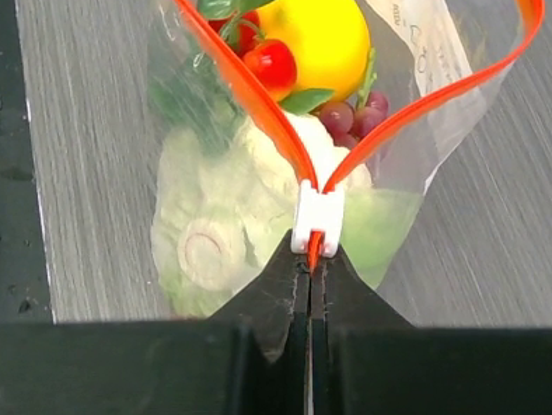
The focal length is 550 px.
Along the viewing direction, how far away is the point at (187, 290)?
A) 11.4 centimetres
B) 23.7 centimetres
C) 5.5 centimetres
B
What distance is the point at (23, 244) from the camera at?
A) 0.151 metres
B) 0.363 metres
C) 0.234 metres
B
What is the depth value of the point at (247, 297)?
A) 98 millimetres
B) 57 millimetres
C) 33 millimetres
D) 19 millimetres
A
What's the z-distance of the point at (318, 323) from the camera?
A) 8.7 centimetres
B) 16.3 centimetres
A
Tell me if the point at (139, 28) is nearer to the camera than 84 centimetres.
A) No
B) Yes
B
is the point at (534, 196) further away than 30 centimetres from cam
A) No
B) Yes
B
